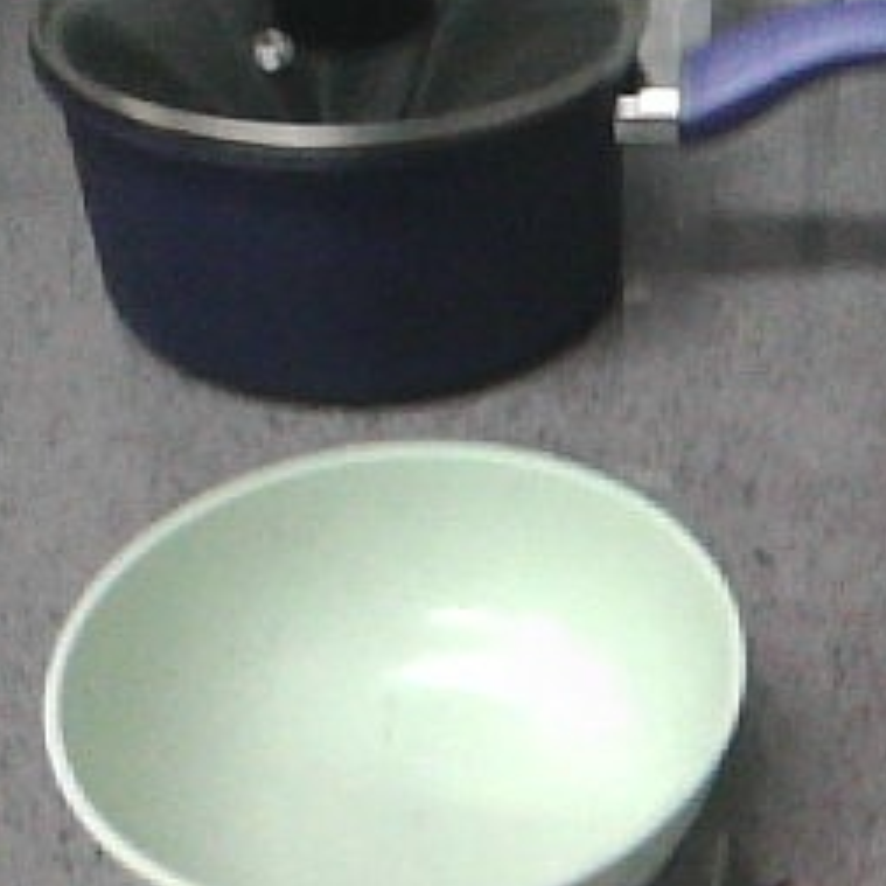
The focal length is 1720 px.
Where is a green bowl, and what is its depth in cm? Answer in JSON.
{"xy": [390, 712], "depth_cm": 39.7}
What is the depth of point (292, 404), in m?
0.491
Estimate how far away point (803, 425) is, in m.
0.489
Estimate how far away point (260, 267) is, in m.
0.455
